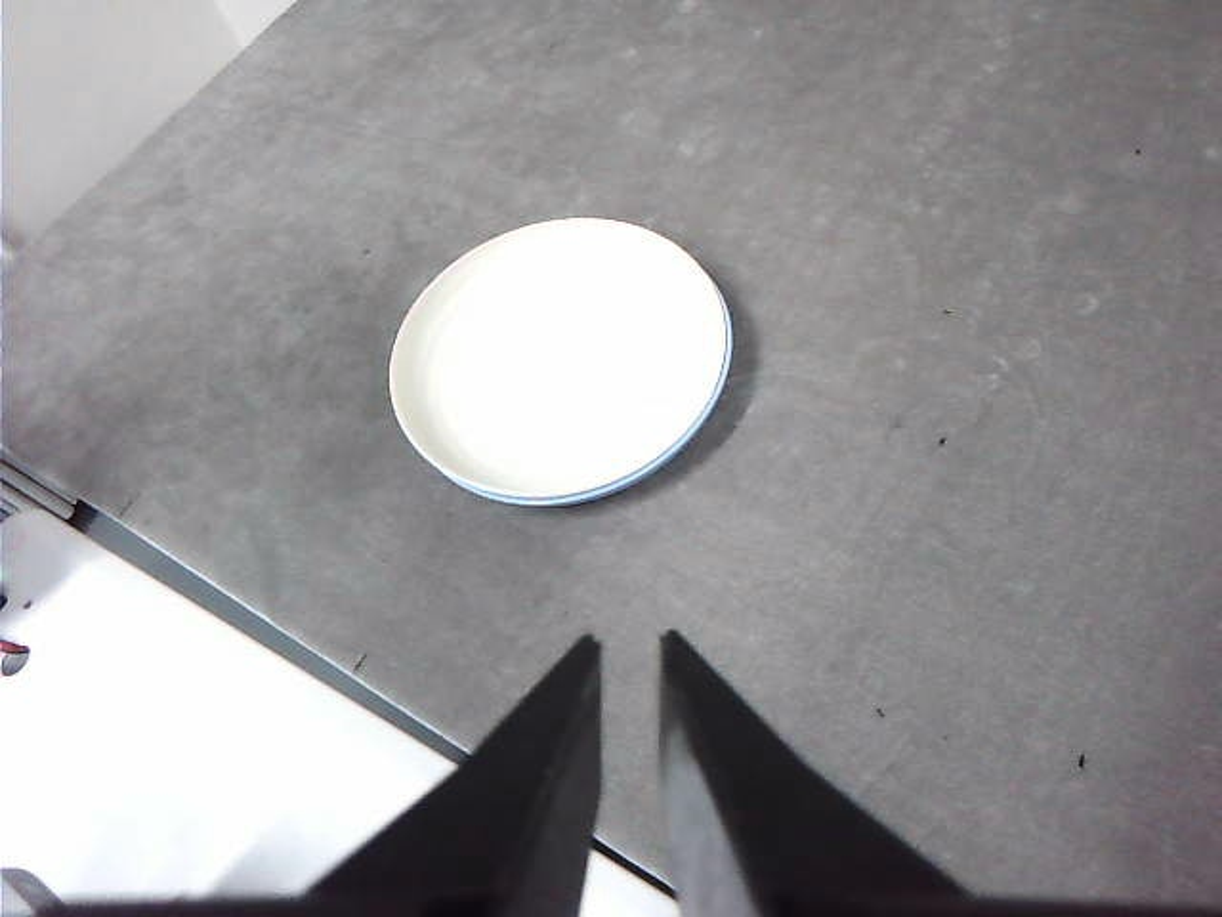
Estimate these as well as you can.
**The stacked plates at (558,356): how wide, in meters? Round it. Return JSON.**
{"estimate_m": 0.20}

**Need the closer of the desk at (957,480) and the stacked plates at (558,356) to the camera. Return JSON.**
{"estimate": "desk"}

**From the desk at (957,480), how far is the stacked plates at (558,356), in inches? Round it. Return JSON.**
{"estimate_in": 10}

